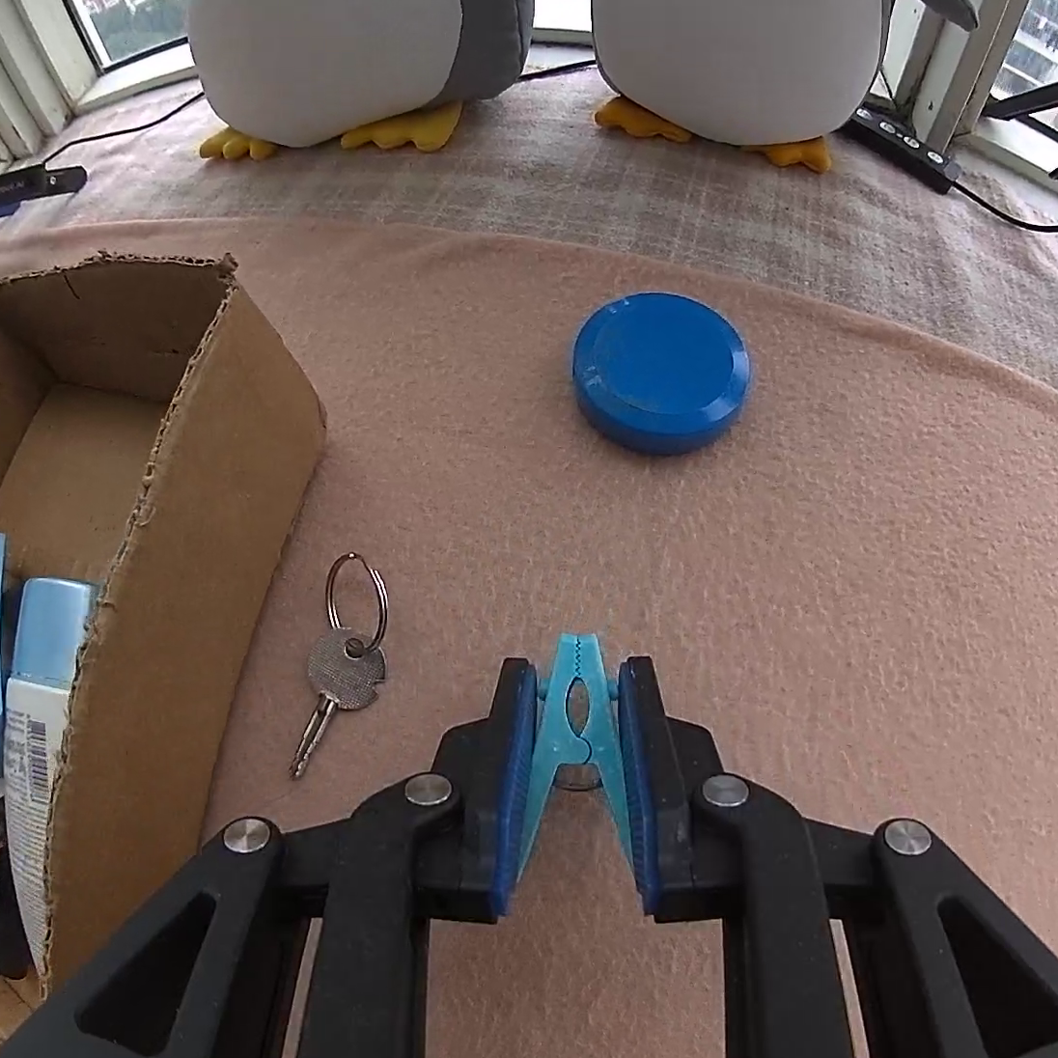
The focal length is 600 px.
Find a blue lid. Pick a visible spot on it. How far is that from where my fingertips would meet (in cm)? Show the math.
Where the fingertips would meet: at (574, 690), depth ≈ 12.9 cm
Blue lid: at (660, 367), depth ≈ 15.9 cm
Ahead = object depth - fingertip depth = 15.9 - 12.9 = 3.0 cm
Right of the fingertips ≈ 2.4 cm
Down from the fingertips ≈ -7.9 cm
Distance = sqrt(ahead^2 + right^2 + down^2) = sqrt(3.0^2 + 2.4^2 + (-7.9)^2) = 8.8 cm
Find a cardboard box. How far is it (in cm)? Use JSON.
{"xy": [119, 415], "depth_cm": 16.9}
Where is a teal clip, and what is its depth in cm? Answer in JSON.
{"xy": [559, 742], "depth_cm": 11.0}
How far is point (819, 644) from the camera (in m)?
0.143
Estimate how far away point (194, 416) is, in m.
0.099
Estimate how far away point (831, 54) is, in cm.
15.8
